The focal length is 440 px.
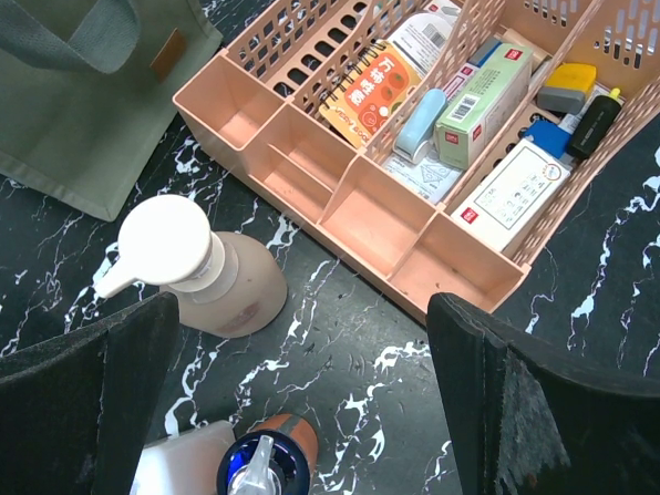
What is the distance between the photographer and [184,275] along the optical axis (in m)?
0.21

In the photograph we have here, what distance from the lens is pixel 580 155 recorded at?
416mm

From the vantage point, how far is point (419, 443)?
0.38 meters

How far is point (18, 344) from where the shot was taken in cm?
40.8

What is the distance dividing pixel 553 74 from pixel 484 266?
9.22 inches

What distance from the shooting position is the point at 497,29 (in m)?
0.48

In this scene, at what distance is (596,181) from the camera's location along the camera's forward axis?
44.6 cm

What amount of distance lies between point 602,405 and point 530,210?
36.8 centimetres

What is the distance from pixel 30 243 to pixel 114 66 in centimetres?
22.2

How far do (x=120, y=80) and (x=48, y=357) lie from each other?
1.309 ft

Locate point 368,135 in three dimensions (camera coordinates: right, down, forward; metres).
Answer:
(0.038, -0.111, 0.434)

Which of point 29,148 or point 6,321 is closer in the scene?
point 29,148

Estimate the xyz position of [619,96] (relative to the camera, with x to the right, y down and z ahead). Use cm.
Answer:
(29.8, -15.5, 44.6)

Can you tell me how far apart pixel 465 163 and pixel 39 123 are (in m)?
0.37

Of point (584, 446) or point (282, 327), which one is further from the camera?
point (282, 327)

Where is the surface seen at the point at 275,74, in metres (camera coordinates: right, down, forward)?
(-0.061, -0.191, 0.482)

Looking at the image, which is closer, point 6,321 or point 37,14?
point 37,14

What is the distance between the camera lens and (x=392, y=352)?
1.318 ft

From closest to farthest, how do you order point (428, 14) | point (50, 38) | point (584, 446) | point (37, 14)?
point (584, 446), point (50, 38), point (37, 14), point (428, 14)

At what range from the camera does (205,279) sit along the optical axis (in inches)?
9.90

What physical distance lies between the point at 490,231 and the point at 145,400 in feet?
1.11

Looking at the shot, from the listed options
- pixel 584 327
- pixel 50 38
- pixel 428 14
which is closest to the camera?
pixel 50 38

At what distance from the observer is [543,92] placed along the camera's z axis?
44.6cm
